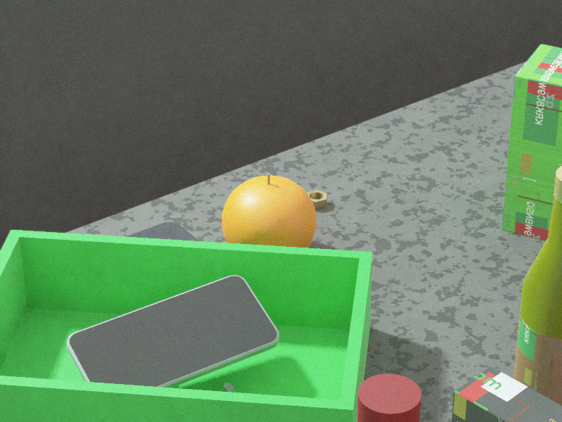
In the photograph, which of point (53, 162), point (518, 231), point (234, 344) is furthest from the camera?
point (53, 162)

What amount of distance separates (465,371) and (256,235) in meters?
0.216

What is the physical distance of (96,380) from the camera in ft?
3.734

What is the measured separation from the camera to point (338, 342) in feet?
4.081

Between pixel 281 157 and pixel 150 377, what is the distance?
16.42 inches

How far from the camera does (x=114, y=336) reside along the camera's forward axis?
1.166 metres

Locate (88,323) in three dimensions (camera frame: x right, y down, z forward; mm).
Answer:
(-161, 94, 1268)

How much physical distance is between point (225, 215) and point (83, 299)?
0.474ft

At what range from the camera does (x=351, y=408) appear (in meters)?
1.060

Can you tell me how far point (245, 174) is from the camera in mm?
1480

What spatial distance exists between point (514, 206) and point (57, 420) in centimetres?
49.0

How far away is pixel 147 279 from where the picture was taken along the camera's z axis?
125.6 cm

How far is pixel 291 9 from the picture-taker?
1812 millimetres

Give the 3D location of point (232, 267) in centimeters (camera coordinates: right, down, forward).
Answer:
(-3.9, 4.6, 123.9)

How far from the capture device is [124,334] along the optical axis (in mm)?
1168

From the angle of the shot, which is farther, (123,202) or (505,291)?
(123,202)

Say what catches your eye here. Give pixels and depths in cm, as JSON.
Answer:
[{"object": "nut", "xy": [318, 199], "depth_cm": 142.0}]

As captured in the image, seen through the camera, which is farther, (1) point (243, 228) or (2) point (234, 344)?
(1) point (243, 228)
